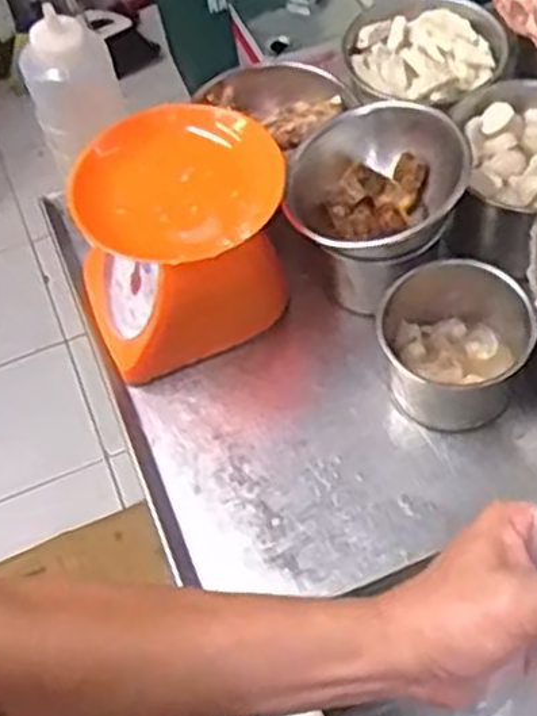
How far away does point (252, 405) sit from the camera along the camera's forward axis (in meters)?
0.736

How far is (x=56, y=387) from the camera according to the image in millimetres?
1604

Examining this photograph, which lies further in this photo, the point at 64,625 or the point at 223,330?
the point at 223,330

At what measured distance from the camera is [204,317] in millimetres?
787

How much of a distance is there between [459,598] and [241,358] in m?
0.394

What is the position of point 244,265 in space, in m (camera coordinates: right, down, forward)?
(-0.019, -0.078, 0.764)

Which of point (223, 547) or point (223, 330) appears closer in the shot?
point (223, 547)

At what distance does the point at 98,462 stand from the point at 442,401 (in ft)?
3.110

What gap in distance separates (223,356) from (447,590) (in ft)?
1.277

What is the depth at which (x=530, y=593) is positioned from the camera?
14.61 inches

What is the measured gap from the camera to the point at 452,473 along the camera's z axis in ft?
2.251

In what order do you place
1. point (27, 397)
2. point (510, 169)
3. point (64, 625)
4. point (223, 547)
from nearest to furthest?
point (64, 625) → point (223, 547) → point (510, 169) → point (27, 397)

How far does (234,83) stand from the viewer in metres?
0.794

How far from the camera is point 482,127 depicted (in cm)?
75.6

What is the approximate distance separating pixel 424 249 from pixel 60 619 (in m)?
0.425

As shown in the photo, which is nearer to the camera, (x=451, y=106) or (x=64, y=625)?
(x=64, y=625)

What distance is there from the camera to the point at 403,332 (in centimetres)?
73.2

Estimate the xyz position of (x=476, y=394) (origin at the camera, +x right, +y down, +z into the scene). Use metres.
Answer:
(0.168, 0.030, 0.711)

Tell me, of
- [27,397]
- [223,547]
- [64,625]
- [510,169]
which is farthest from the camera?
[27,397]

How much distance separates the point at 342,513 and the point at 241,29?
131.9cm

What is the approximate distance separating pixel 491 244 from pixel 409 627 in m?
0.433

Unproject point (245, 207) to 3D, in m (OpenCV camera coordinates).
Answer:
(-0.015, -0.107, 0.643)

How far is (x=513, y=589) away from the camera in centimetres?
37.3
